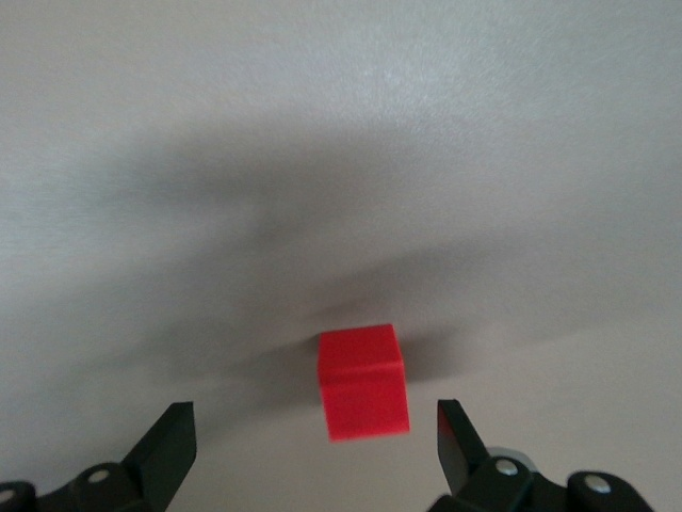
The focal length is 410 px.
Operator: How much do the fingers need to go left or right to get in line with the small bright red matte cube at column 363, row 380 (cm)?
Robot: Roughly 1.9 cm right for the small bright red matte cube at column 363, row 380.
